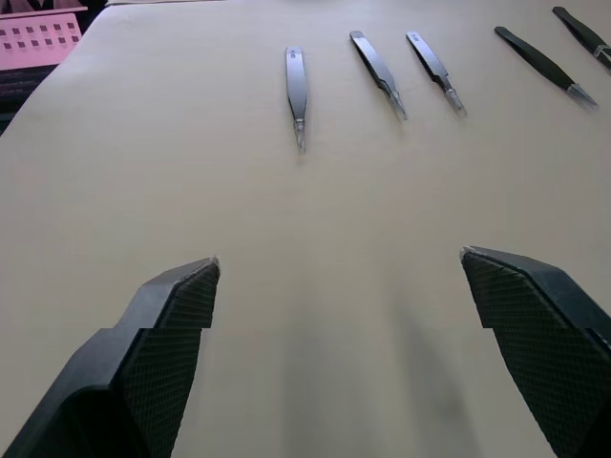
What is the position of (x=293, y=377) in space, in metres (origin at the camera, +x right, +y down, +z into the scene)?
(-0.004, 0.050, 0.125)

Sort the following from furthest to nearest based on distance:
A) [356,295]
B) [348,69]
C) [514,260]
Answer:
[348,69], [356,295], [514,260]

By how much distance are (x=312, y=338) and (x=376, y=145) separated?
119mm

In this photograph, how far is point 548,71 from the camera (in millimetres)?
253

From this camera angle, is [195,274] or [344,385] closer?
[195,274]

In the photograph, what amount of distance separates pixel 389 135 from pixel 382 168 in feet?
0.10

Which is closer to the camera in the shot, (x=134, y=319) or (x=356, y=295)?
(x=134, y=319)

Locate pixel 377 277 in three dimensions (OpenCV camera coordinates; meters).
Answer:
(0.028, 0.019, 0.148)

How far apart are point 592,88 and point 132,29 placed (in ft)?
1.19

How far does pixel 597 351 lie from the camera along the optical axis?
0.183 feet

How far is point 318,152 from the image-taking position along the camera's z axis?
0.21 m

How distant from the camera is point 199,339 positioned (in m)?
0.09

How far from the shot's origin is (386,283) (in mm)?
146

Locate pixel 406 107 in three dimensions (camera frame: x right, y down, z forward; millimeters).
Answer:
(63, -75, 233)

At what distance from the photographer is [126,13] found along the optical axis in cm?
35.5

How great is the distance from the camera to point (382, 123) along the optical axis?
0.22m

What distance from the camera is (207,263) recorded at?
9.3 centimetres

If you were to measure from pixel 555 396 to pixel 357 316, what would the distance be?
77mm

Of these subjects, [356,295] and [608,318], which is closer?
[608,318]

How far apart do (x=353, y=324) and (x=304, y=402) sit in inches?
1.26

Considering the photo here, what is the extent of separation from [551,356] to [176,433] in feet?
0.23

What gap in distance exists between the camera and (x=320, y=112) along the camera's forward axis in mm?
231

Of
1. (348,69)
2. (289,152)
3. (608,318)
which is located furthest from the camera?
(348,69)
